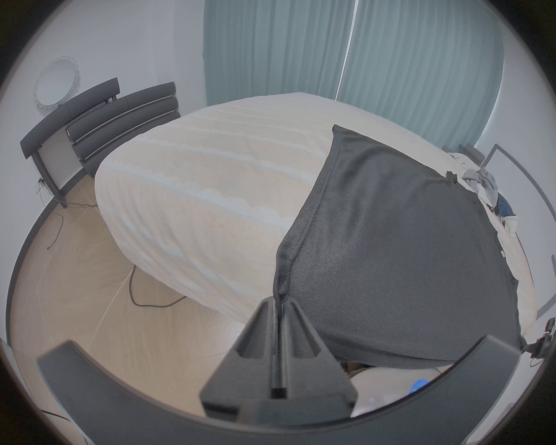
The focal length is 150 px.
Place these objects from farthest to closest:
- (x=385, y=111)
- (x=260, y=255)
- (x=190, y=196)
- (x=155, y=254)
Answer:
(x=385, y=111) → (x=155, y=254) → (x=190, y=196) → (x=260, y=255)

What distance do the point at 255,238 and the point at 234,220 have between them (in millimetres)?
25

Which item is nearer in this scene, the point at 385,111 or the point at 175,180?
the point at 175,180

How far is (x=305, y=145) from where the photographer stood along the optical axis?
23.4 centimetres

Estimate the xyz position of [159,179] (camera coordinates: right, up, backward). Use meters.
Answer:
(-0.142, 0.051, -0.148)

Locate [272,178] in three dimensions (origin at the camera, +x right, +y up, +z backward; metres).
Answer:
(-0.006, 0.049, -0.167)

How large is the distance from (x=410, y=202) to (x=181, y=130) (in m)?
0.412

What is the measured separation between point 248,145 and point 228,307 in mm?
236

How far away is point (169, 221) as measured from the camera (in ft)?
0.434

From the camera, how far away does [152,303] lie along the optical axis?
40.0 cm

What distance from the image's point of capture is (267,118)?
0.319 meters

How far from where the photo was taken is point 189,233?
129 mm

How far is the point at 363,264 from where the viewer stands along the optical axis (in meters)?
0.110

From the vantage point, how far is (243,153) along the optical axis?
19.7cm

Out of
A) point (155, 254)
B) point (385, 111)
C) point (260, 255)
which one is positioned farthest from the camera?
point (385, 111)

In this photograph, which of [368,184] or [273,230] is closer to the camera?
[273,230]

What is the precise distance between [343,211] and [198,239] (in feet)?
0.458

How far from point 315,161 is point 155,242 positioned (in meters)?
0.236

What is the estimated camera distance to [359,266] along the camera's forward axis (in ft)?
0.355

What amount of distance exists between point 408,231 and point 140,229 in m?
0.316

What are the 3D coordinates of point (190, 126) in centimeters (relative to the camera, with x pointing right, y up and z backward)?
(-18.5, 20.4, -25.8)

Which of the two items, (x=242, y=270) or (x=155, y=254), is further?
(x=155, y=254)

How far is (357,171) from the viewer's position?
0.602ft
